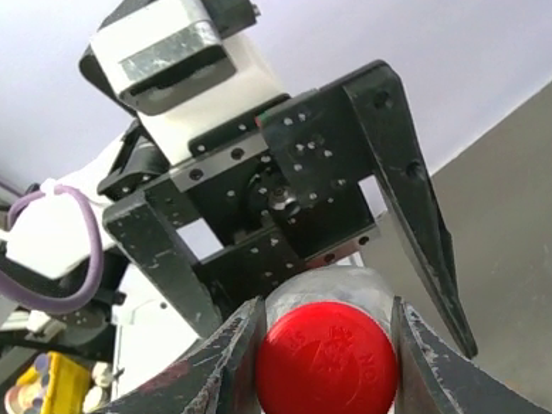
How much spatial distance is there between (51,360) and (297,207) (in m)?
2.858

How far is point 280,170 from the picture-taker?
0.841 feet

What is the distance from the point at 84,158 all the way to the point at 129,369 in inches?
18.48

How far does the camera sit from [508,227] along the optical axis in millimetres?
660

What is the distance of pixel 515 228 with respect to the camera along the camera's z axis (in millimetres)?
653

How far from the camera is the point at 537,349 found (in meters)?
0.551

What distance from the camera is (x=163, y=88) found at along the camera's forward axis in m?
0.212

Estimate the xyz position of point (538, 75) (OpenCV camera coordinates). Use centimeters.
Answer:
(39.0, -19.7, 79.5)

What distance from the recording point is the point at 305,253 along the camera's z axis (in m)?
0.275

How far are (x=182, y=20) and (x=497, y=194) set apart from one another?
0.599 m

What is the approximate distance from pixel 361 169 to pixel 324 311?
13.3cm

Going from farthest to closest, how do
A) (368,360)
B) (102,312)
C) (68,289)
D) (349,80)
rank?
(102,312) → (68,289) → (349,80) → (368,360)

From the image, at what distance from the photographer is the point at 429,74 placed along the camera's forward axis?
774 mm

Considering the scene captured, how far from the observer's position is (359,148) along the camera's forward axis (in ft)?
0.794

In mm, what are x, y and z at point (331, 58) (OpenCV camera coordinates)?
(75, -197, 746)

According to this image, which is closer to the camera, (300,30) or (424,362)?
(424,362)

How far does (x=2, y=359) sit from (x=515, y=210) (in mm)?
3074

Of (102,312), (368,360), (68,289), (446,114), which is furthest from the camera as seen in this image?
(446,114)

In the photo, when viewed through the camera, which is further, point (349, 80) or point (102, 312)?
point (102, 312)

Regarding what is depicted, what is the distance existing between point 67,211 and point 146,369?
2.132 feet

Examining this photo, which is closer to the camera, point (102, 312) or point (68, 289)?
point (68, 289)

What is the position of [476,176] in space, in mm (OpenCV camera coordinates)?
(278, -43, 748)

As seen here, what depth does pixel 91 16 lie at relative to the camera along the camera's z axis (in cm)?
68.0
